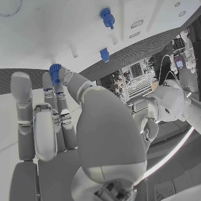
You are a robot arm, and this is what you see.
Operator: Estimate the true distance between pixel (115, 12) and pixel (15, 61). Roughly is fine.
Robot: around 16 centimetres
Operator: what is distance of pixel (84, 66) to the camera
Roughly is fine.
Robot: around 26 centimetres
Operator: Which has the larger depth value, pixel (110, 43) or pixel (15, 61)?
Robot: pixel (110, 43)
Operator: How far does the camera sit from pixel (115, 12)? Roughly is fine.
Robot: around 9 centimetres
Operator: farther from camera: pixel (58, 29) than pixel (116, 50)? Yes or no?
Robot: no
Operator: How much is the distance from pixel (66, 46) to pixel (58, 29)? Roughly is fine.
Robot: around 4 centimetres
